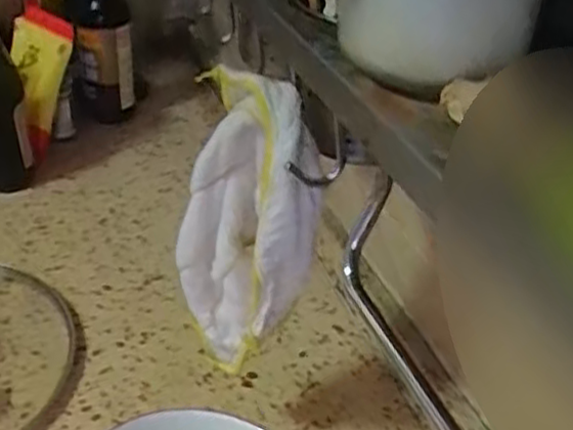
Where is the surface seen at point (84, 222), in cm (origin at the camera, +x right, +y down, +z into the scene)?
(-22.0, 0.8, 80.4)

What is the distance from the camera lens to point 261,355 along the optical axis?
0.647 metres

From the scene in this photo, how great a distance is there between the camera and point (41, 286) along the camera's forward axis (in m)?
0.702

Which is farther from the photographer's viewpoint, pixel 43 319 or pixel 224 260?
pixel 43 319

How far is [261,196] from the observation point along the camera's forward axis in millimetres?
422

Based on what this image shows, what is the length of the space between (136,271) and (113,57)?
1.034 feet

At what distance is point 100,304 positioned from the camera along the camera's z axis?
0.683 metres

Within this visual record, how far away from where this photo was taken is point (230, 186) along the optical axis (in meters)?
0.449

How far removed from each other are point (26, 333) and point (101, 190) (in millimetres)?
217

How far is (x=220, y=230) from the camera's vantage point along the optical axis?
0.460 metres

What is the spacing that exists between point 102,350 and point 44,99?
0.340 metres

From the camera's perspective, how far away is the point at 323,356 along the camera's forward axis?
64.3 cm

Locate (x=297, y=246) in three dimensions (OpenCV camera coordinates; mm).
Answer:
(6, 18, 437)

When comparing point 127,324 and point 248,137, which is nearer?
point 248,137

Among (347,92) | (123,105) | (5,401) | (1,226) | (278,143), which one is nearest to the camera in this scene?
(347,92)

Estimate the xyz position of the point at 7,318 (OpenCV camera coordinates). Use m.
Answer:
(-0.250, 0.093, 0.659)

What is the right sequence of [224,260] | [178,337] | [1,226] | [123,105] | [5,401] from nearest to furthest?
[224,260], [5,401], [178,337], [1,226], [123,105]

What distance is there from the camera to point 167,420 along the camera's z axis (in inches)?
19.24

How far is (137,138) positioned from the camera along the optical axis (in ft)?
3.064

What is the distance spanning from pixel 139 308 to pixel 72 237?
5.08 inches

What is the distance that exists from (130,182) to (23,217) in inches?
5.72

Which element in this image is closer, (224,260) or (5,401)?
(224,260)

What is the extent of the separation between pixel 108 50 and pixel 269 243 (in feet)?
1.793
